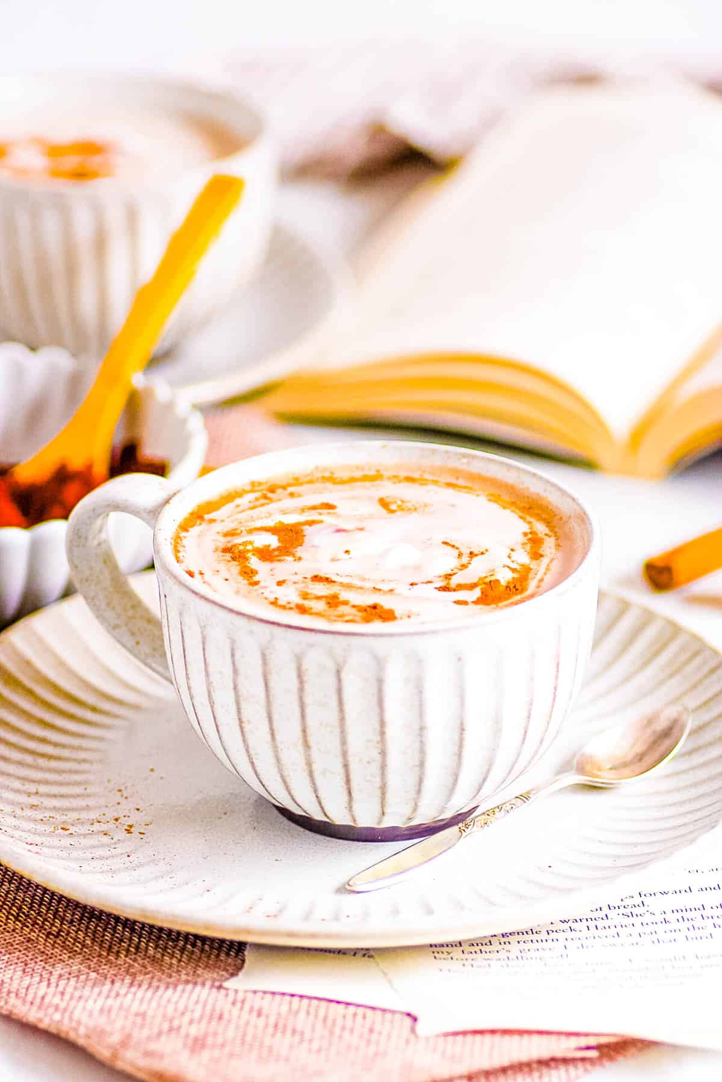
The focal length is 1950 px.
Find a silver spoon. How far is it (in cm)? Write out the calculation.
Pixel: (587, 768)
Edge pixels: (350, 888), (688, 719)
Span in pixels = √((688 − 350)² + (888 − 719)²) = 378 px
Physical span ≈ 8.3 cm
Depth = focal length × physical span ÷ span in pixels = 1950 × 8.3 ÷ 378 = 42.8 cm
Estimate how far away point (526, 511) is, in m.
0.430
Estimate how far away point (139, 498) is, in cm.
42.1
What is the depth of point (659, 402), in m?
0.628
